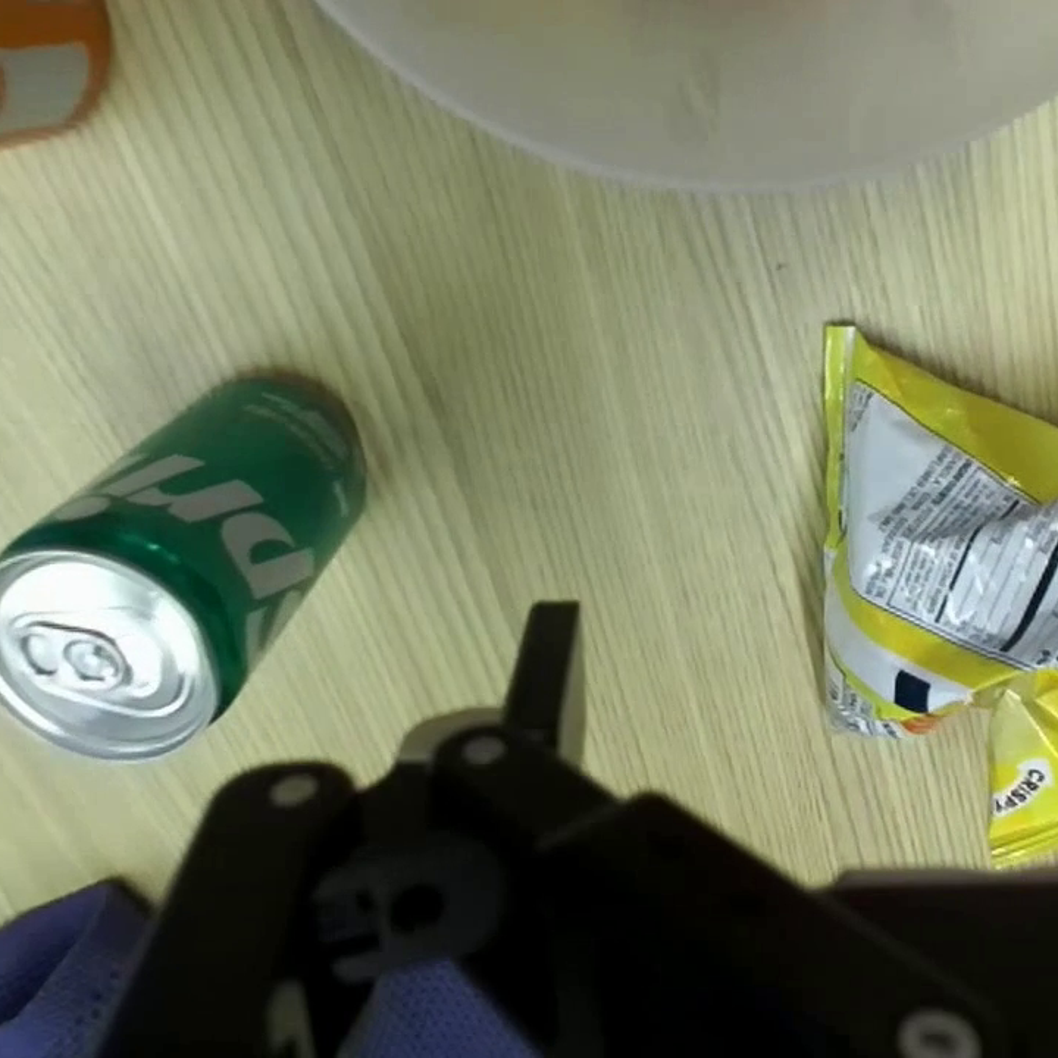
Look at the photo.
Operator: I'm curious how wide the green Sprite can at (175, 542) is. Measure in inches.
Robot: Around 2.2 inches
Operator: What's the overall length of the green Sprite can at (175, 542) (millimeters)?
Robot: Around 108 millimeters
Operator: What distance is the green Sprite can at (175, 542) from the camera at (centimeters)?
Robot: Around 22.6 centimeters
